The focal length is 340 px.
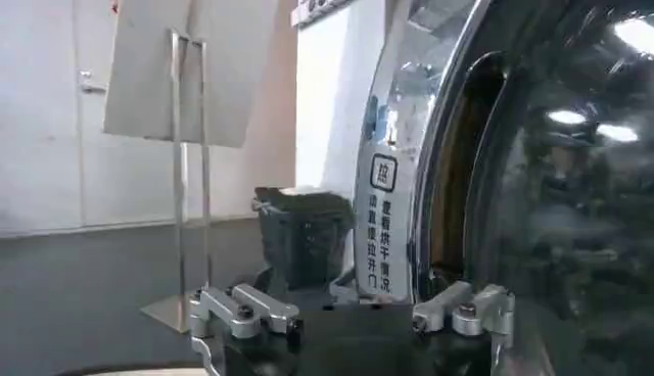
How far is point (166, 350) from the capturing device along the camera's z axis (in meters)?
1.00

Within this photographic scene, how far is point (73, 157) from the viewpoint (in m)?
2.55

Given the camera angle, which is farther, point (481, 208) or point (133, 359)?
point (133, 359)

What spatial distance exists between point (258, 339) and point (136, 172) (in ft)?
10.17

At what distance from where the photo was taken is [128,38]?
1019 millimetres

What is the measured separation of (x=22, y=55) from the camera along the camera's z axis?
7.819ft

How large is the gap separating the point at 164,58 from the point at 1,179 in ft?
7.24

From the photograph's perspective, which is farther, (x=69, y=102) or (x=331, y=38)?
(x=69, y=102)

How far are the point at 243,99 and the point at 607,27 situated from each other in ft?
4.34

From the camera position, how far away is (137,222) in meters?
2.81

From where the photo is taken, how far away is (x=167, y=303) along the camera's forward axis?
4.295ft

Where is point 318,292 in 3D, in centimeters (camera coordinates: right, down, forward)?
(-5.3, 41.3, 142.9)

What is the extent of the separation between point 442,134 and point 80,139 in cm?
311.1

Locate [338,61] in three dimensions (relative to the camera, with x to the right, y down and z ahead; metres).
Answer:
(0.038, -0.644, 1.640)

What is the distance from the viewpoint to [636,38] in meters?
0.17

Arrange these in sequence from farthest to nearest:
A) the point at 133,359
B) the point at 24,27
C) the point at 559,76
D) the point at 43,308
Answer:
the point at 24,27
the point at 43,308
the point at 133,359
the point at 559,76

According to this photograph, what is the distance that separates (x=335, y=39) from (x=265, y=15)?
44.4 centimetres

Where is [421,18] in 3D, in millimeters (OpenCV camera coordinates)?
(58, -112, 214)

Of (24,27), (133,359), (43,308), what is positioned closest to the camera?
(133,359)

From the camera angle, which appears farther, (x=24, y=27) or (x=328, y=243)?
(x=24, y=27)

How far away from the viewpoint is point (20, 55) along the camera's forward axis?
2.38 meters

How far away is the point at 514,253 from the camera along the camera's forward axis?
0.740ft

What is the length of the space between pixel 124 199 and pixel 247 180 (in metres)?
1.00
